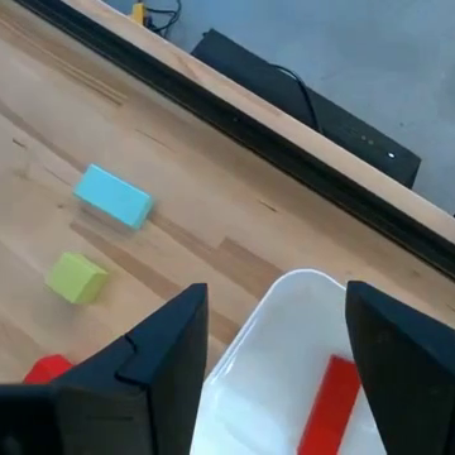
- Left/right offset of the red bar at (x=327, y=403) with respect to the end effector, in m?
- Estimate: 0.052 m right.
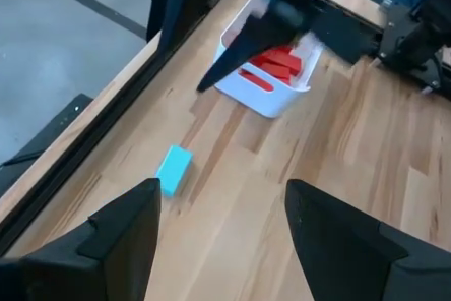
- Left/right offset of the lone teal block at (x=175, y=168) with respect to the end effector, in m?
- Estimate: 0.041 m left.
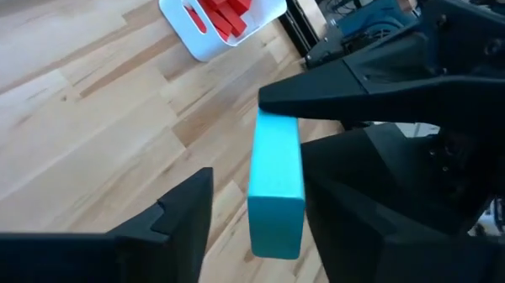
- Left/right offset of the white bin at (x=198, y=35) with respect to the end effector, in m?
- Estimate: 0.070 m left.
